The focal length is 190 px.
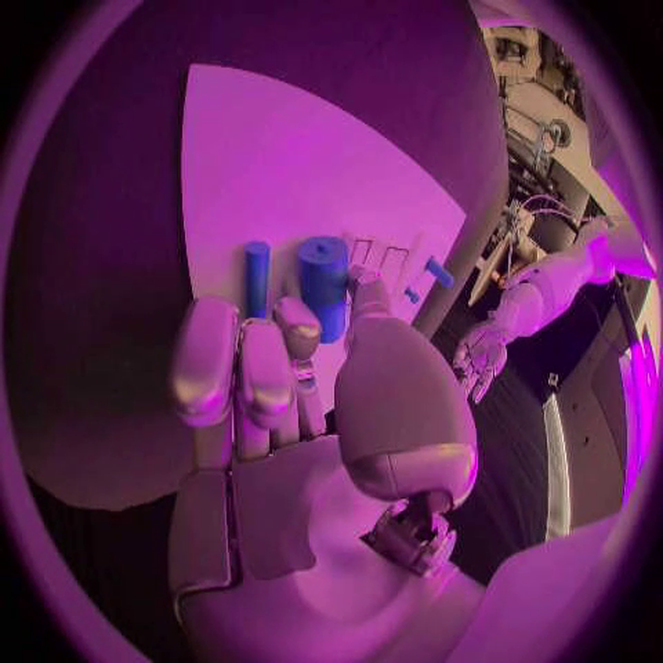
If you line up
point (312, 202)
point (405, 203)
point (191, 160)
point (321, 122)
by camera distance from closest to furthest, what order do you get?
point (191, 160)
point (321, 122)
point (312, 202)
point (405, 203)

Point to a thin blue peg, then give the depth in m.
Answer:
[258, 275], 0.100 m

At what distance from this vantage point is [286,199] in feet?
0.325

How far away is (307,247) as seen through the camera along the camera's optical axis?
11.7 centimetres

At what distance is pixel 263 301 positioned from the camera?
0.369ft

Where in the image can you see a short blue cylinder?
[325, 281]

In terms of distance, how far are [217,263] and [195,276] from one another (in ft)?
0.048

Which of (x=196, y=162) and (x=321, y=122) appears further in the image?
(x=321, y=122)

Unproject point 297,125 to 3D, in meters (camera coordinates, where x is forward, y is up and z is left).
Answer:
(0.076, 0.089, 0.016)

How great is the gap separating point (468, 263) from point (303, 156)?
0.599 metres

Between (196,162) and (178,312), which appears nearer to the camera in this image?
(196,162)

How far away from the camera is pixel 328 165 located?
0.100 m

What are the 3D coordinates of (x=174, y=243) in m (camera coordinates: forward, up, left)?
(0.074, 0.037, 0.080)

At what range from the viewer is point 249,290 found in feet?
0.347

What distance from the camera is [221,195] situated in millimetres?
77

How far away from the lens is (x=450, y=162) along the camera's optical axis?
0.162 metres

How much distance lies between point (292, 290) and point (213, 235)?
68mm

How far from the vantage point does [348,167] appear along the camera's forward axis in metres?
0.108

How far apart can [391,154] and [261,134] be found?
0.102 m
